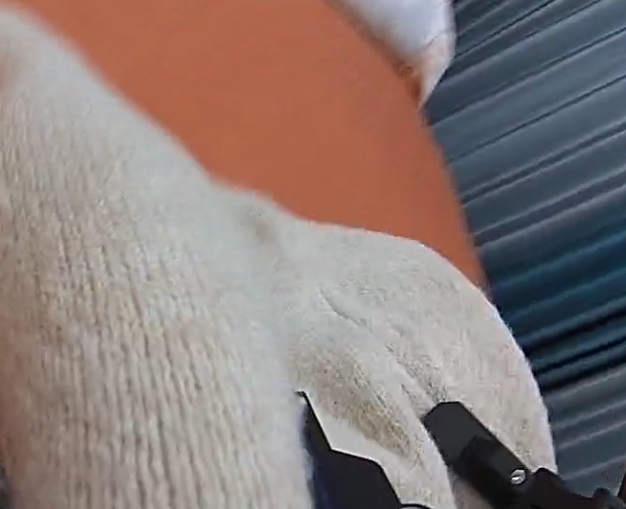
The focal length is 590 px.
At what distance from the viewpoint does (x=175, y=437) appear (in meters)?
0.089

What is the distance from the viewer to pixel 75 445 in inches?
3.43

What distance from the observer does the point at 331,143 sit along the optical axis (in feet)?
2.313

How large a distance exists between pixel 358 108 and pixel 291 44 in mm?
207

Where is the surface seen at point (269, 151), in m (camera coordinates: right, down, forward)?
(-0.037, -0.091, 0.520)

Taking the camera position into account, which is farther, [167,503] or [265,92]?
[265,92]

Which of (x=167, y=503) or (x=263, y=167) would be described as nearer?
(x=167, y=503)

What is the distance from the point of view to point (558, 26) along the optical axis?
181.3cm

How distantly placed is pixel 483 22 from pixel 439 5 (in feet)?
1.942

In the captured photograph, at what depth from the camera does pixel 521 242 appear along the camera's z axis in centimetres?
166.5

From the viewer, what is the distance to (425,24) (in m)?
1.451

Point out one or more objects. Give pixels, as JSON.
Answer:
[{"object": "folded cream knit garment", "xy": [125, 327]}]

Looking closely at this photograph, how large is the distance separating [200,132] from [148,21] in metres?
0.103

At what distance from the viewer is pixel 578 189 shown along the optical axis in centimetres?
160.3

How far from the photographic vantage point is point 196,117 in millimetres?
427

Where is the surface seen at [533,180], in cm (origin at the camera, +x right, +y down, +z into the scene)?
(68.6, -22.0, 171.2)

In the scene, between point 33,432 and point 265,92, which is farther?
point 265,92

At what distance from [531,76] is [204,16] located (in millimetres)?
1597
